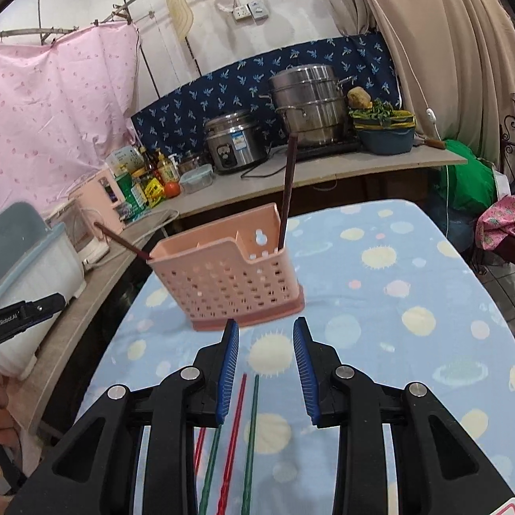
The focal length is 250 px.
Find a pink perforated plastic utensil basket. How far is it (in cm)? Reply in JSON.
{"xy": [224, 269], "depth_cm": 30.5}
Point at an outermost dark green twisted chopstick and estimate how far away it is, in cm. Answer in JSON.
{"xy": [254, 401], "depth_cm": 26.1}
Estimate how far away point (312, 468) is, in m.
0.178
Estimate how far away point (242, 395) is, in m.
0.273
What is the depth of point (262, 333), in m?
0.340
